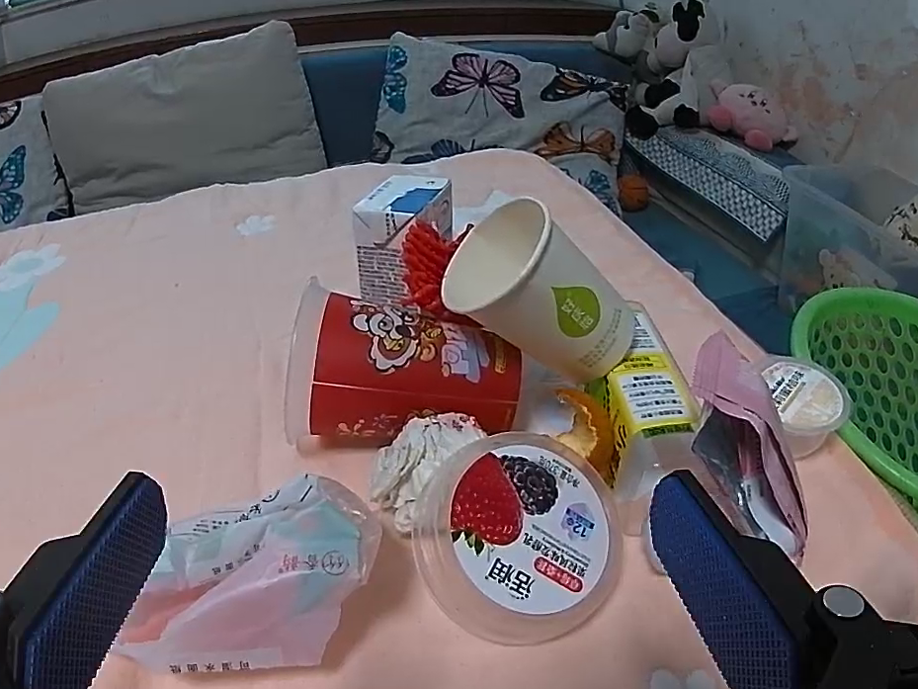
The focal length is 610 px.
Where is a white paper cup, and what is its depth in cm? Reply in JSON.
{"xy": [577, 318], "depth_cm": 27.6}
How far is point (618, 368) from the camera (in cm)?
29.7
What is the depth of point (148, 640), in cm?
19.2
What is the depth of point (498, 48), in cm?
141.8
